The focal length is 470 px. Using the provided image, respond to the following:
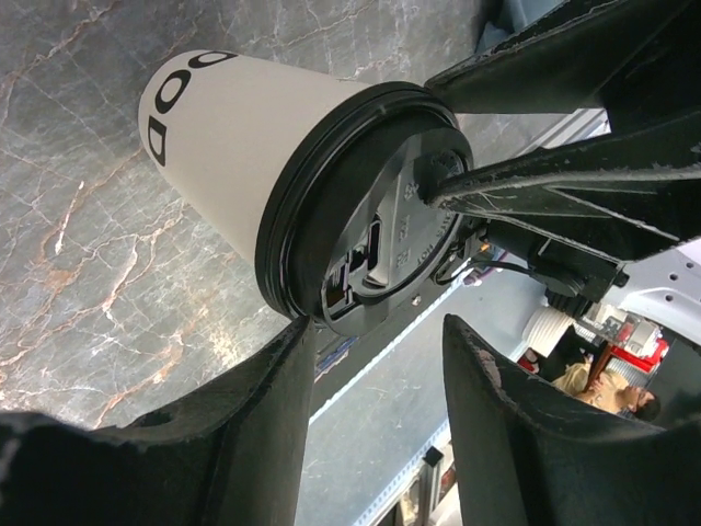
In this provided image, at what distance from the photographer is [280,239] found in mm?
131

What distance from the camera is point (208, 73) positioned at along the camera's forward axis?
17.6 cm

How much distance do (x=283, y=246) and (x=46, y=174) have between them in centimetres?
11.9

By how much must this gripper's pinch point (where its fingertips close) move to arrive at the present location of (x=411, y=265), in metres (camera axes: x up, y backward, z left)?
(0.018, -0.026, -0.014)

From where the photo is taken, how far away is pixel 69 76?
0.591 ft

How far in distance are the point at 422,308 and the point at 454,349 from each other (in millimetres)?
378

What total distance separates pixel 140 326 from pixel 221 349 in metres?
0.064

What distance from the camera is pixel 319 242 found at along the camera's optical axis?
0.432ft

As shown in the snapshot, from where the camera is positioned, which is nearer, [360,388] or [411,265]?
[411,265]

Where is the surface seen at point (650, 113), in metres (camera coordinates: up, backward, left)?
(0.053, -0.159, -0.106)

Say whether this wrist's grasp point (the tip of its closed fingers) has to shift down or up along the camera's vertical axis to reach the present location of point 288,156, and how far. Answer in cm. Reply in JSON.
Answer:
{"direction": "up", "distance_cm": 4.8}

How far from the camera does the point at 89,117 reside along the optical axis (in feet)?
0.628

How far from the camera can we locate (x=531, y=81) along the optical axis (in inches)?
6.12

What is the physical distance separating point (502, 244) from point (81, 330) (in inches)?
15.00

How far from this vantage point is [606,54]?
0.145 meters

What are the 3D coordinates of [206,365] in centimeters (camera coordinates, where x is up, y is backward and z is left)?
(-6.5, -30.7, 9.1)

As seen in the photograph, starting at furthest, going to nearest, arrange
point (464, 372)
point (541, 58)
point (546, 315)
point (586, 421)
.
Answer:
point (546, 315)
point (541, 58)
point (464, 372)
point (586, 421)

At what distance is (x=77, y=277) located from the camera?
0.219 m

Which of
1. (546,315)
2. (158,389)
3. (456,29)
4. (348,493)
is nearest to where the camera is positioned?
(158,389)

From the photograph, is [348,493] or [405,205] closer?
[405,205]

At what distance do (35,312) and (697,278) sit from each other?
0.457 m

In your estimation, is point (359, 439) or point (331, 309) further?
point (359, 439)

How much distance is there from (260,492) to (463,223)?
0.402m

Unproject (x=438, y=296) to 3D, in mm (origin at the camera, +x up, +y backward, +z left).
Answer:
(-36, -511, -97)

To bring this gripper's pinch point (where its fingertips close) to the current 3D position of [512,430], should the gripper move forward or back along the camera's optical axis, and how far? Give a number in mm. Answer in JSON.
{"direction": "back", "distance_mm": 82}

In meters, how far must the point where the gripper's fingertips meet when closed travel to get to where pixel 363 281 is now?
0.016

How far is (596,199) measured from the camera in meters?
0.144
